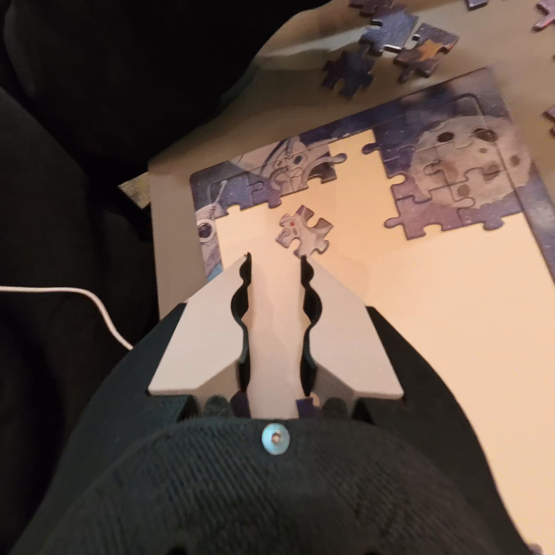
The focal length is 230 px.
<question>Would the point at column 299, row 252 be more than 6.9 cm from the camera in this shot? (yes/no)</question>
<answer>Yes.</answer>
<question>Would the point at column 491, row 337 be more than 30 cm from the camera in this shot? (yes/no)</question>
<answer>No.</answer>
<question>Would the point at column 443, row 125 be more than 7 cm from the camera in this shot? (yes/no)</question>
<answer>Yes.</answer>
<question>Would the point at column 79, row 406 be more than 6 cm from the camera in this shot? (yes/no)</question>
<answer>Yes.</answer>
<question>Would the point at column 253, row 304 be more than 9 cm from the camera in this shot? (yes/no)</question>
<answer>Yes.</answer>
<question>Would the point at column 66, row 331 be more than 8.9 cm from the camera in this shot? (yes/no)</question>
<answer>Yes.</answer>
